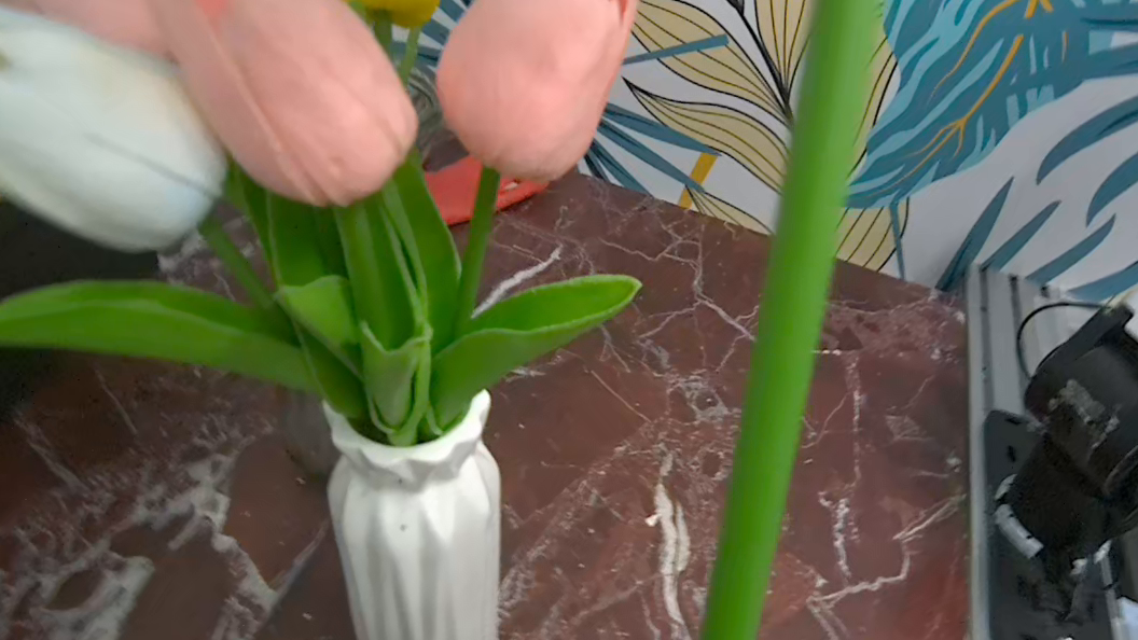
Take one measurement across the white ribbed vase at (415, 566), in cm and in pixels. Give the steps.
Physical size ≈ 5.7 cm
Edge pixels: (344, 575), (501, 557)
Size in pixels = √((501 − 344)² + (575 − 557)²) = 158 px
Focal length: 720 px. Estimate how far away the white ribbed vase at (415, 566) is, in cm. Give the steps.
Distance = focal length × physical size ÷ size in pixels = 720 × 5.7 ÷ 158 = 26.0 cm
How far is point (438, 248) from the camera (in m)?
0.204
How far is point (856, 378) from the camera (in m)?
0.583
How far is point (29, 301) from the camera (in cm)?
14.8
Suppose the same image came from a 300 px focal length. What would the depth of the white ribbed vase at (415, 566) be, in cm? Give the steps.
Distance = focal length × physical size ÷ size in pixels = 300 × 5.7 ÷ 158 = 10.8 cm
